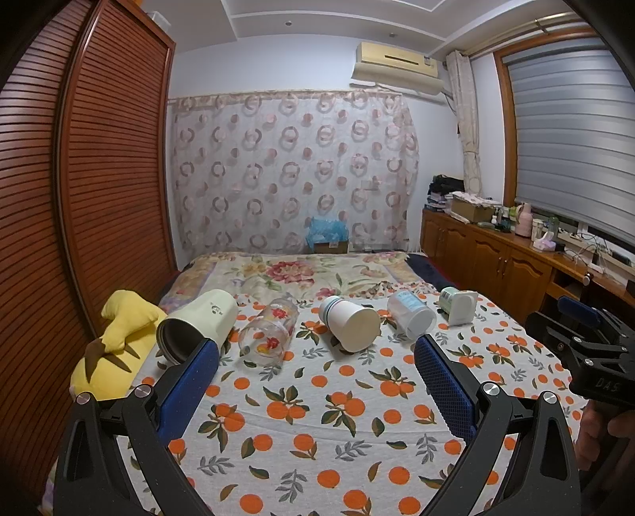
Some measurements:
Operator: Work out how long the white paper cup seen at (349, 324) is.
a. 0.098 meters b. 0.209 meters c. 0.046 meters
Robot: a. 0.098 meters
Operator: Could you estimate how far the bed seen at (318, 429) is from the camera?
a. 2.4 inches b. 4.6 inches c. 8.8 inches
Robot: c. 8.8 inches
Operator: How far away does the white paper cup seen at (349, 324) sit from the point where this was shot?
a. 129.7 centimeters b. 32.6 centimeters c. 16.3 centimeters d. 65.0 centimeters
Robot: b. 32.6 centimeters
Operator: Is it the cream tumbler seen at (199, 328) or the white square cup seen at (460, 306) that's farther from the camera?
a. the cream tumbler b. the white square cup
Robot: b. the white square cup
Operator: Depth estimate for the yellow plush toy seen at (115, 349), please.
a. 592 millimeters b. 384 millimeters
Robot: b. 384 millimeters
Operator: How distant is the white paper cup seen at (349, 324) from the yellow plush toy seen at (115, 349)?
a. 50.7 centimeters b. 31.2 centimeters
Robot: a. 50.7 centimeters
